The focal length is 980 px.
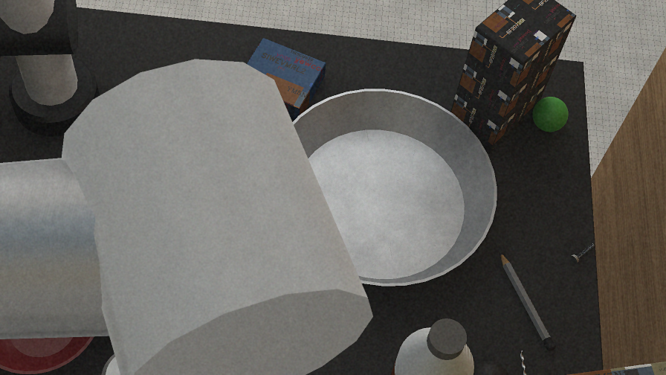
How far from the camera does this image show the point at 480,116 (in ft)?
3.514

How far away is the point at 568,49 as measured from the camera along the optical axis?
2.035m

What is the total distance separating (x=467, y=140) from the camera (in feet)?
3.500

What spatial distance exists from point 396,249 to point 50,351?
14.28 inches

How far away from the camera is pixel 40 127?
1058 millimetres

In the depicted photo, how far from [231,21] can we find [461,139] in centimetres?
104.3

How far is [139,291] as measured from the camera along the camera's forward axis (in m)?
0.328

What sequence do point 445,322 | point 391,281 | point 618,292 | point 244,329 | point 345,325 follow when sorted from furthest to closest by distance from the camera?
point 618,292 → point 391,281 → point 445,322 → point 345,325 → point 244,329

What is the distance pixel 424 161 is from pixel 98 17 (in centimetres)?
42.6

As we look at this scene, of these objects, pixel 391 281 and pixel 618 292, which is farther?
pixel 618 292

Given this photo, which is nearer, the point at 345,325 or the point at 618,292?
the point at 345,325

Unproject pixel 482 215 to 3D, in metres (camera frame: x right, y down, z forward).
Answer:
(0.157, 0.029, 1.026)

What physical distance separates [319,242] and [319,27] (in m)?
1.717

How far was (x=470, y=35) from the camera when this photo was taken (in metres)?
2.036

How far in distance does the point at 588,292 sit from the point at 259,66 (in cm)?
43.7

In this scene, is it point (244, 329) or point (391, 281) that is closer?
point (244, 329)

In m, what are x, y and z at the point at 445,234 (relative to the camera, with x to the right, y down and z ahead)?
(0.120, 0.050, 1.044)

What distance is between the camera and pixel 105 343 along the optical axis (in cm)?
96.0

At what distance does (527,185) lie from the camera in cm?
108.7

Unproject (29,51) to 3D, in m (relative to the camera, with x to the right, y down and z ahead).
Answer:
(-0.299, -0.134, 0.965)

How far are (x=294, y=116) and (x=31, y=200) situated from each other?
29.47 inches

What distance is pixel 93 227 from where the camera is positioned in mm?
350

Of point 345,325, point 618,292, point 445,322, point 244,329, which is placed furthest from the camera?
point 618,292
